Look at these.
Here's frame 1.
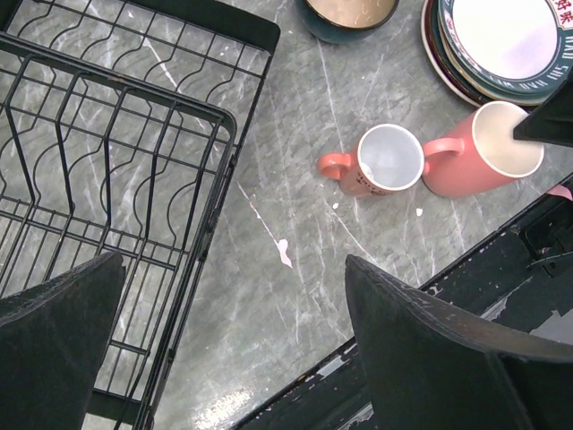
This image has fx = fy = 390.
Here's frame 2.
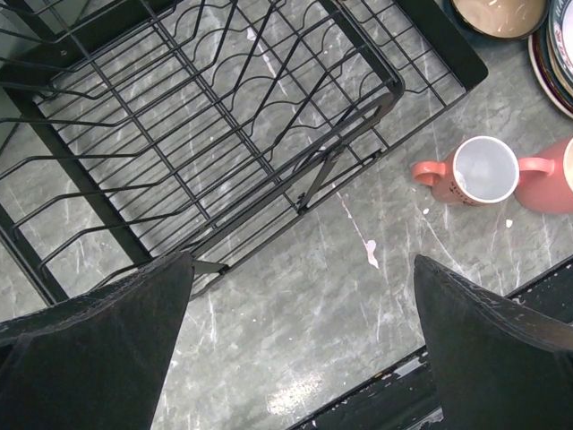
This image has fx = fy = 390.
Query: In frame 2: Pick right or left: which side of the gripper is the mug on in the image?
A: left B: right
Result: B
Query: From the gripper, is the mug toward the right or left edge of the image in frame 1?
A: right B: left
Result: A
